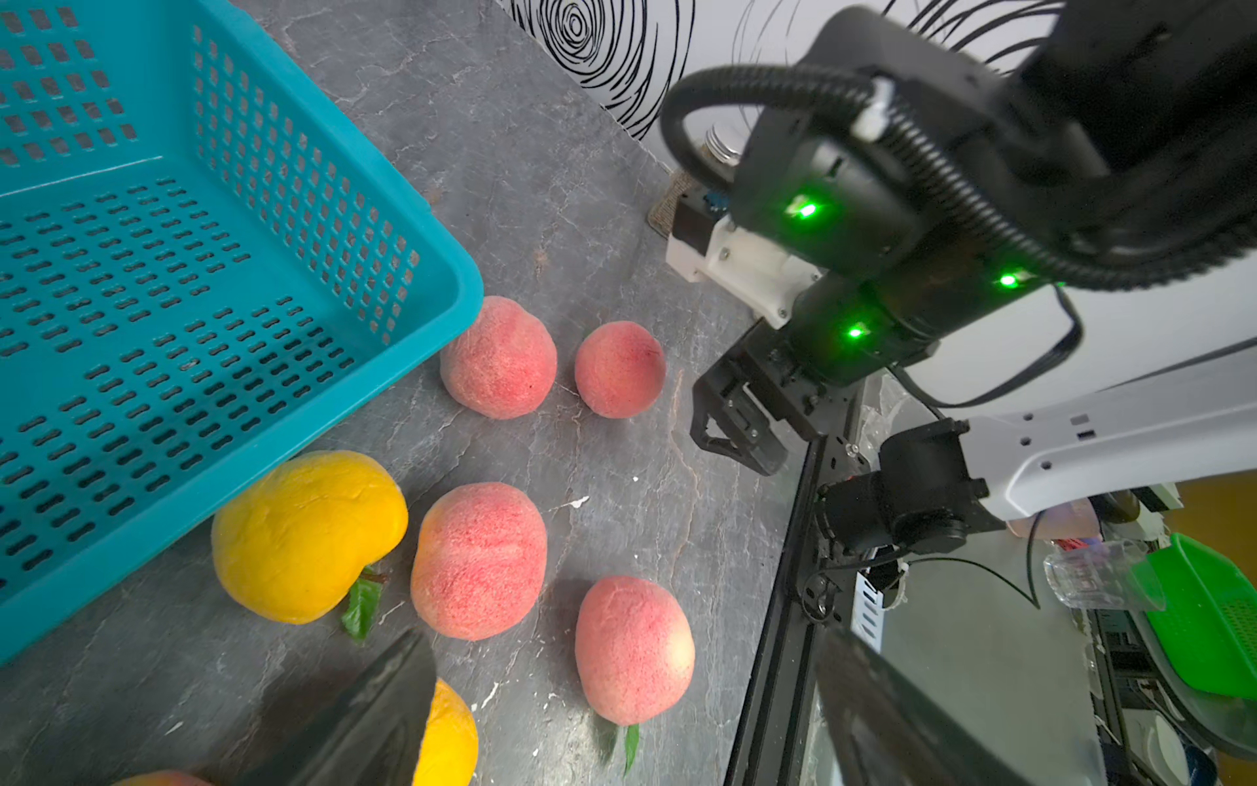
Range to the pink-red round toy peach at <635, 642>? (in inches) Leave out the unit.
9.8
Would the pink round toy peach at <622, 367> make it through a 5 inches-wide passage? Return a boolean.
True
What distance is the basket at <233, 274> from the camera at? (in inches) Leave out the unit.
10.9
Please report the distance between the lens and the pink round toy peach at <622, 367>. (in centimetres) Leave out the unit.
32.4
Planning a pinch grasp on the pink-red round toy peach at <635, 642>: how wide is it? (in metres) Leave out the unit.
0.071
